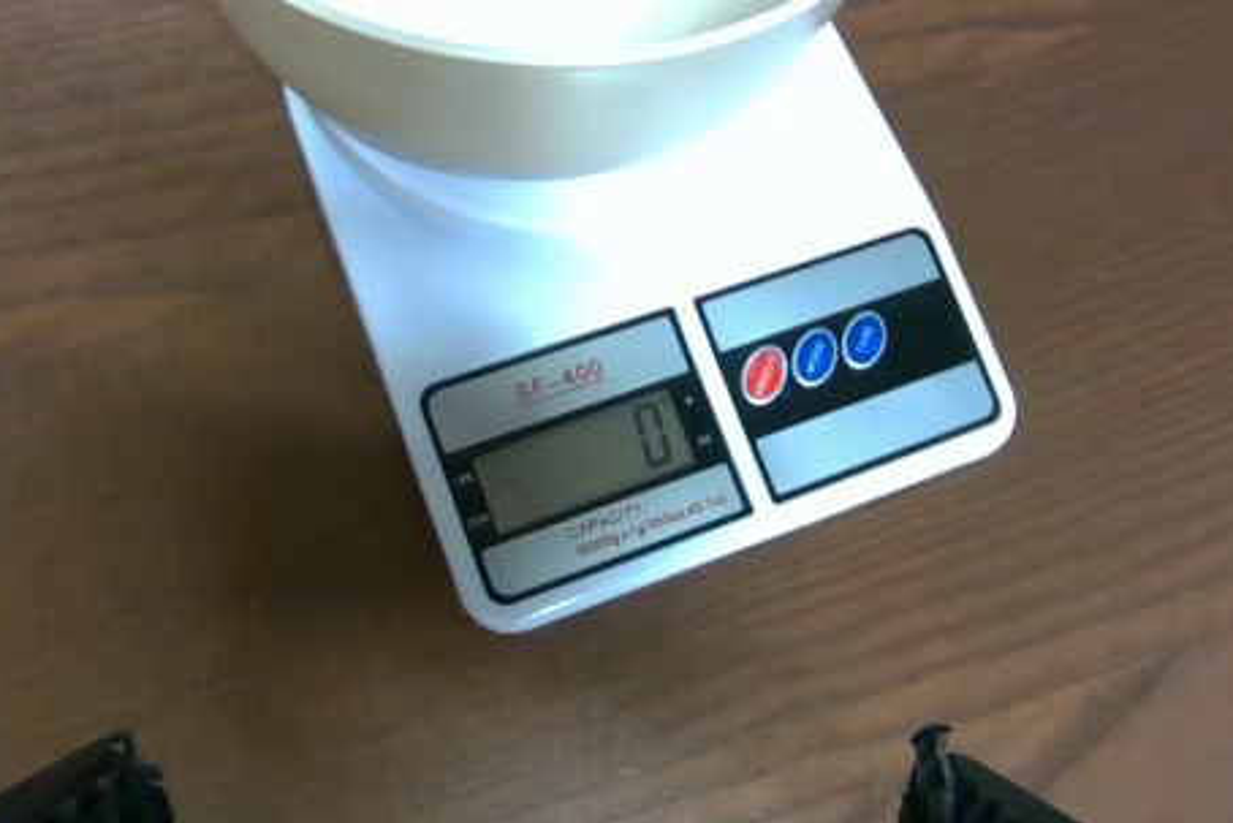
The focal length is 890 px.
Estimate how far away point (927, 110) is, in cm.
26.8
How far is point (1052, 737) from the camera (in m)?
0.221
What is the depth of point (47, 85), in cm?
25.2
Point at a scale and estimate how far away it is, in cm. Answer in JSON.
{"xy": [685, 357], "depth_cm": 22.1}
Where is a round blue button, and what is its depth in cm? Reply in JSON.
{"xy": [818, 351], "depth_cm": 22.5}
